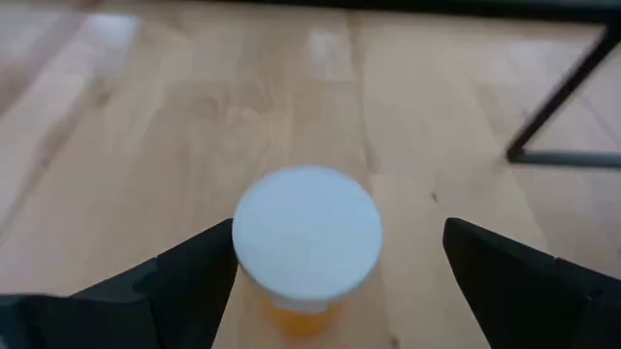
Operator: In this picture, how far from the camera is the orange bottle near column 309, row 241?
Robot: About 0.090 m
Operator: In three-dimensional space, how far apart are the orange bottle near column 309, row 241 and point column 19, row 275?
Robot: About 0.144 m
Operator: Estimate how far from the lens point column 586, row 71 is.
Robot: About 0.152 m
Operator: How far back from point column 168, row 306 is point column 389, row 98 along the optical axis?
Robot: About 0.172 m
Operator: Given 0.18 m, is point column 248, row 208 nearer the camera than that? (yes/no)
Robot: Yes
Operator: What is the distance between point column 586, row 71 and point column 59, row 103, measured point to point?
Robot: About 0.311 m
Operator: Guess how far point column 19, row 275 is from the lens.
Robot: About 0.142 m
Operator: In this image, which is closer: point column 59, row 103 or point column 63, row 188?
Robot: Point column 63, row 188
